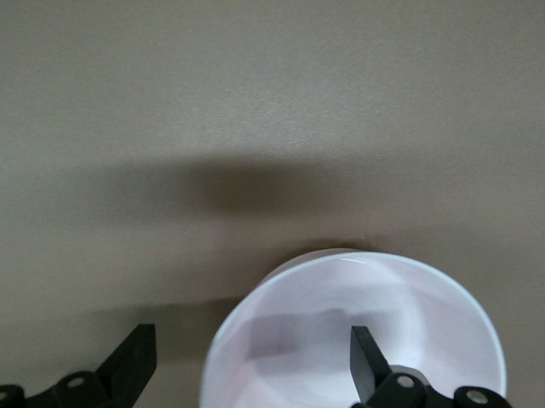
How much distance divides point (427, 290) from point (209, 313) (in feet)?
0.367

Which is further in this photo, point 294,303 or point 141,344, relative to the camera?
point 294,303

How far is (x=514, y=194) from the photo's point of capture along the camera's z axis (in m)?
0.166

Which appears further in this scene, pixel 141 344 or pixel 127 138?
pixel 127 138

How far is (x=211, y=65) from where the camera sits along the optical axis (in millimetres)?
152

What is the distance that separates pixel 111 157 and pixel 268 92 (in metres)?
0.081

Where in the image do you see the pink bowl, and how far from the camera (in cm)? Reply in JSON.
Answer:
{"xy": [426, 306], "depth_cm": 16.7}

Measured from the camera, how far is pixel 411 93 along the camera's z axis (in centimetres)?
15.6

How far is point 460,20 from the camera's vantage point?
151mm

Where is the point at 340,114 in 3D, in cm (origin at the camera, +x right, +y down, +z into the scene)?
(3.1, -4.5, 15.7)

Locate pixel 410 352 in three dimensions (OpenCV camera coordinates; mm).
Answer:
(74, 79, 179)

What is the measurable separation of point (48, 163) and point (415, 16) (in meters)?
0.186

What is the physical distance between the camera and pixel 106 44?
149 millimetres

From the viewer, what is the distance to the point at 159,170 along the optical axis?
0.161 metres

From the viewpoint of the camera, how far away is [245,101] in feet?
0.510

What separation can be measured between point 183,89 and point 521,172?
17.1 cm

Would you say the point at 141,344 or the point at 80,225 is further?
the point at 80,225

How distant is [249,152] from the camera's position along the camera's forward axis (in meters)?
0.160
